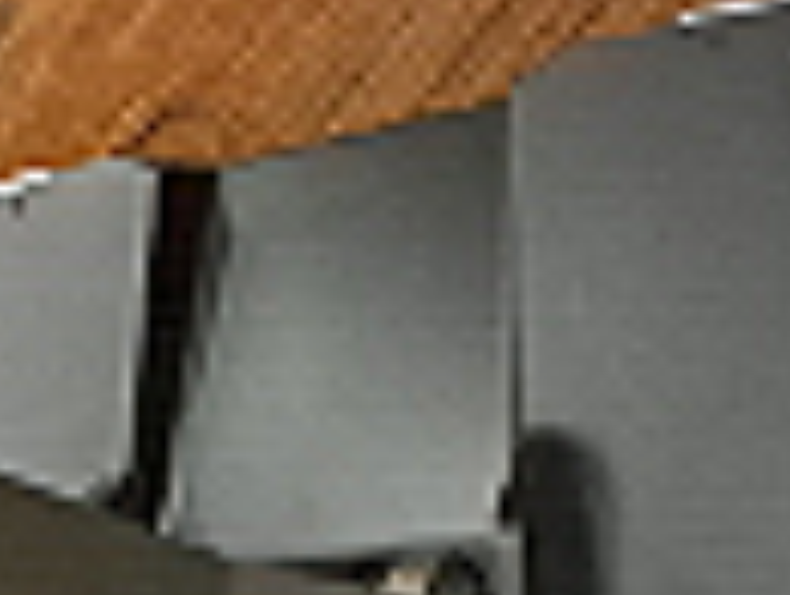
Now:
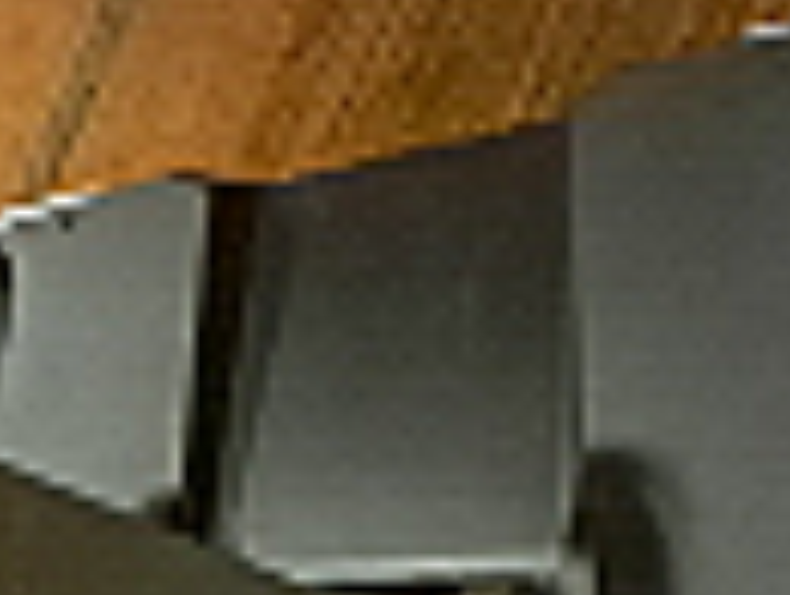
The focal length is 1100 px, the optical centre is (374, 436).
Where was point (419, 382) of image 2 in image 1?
[363, 364]
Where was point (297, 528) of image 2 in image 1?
[242, 505]
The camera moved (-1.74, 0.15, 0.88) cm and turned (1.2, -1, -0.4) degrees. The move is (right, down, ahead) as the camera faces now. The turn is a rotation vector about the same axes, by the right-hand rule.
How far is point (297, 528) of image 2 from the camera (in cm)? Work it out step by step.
Match in image 1: (242, 505)
Lens distortion: small
Corrected for the turn = (242, 505) rotated by (-1.2, 1, 0.4) degrees = (261, 527)
Disparity in x = 261 - 297 = -36 px
Pixels from centre = 261 - 374 = -113 px
Depth = (focal length * move right - pixels from centre * move ahead) / disparity = (1100 * (-1.74) - (-113) * 0.88) / (-36) = (-1914 - (-99.44)) / (-36) = -1814.56 / (-36) = 50.4 cm
